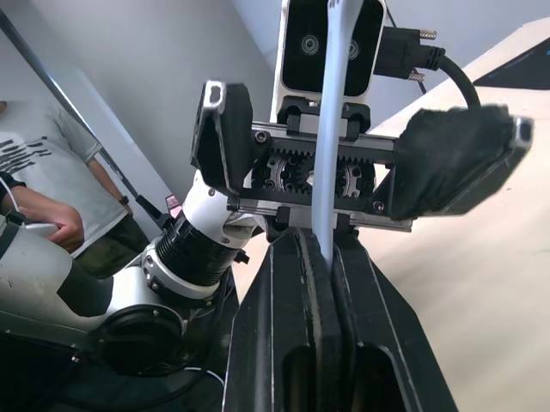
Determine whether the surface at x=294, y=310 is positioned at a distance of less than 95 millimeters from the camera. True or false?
true
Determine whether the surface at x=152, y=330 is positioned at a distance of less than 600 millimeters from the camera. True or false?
true
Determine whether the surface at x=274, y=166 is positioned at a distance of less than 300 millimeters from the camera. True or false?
true
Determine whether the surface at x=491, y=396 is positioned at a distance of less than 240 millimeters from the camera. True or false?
true
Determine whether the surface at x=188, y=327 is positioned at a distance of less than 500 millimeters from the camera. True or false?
true
